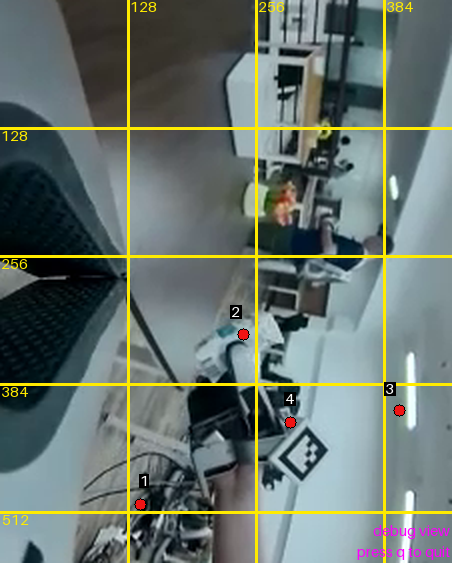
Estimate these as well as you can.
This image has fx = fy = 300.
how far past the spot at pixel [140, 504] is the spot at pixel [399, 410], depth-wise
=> 2.53 m
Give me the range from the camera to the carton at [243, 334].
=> 0.35 m
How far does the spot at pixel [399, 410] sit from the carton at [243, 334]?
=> 6.07 m
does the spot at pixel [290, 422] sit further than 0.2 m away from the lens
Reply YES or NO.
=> YES
